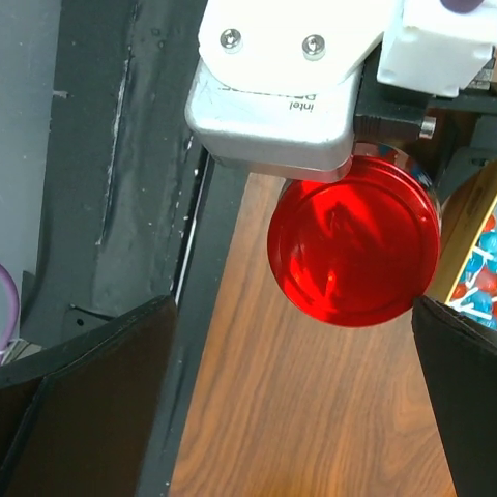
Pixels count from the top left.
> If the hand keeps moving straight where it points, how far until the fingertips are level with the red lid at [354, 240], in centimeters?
The red lid at [354, 240] is 1.2 cm ahead.
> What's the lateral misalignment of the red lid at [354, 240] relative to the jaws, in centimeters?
I'd say 2.2 cm right.
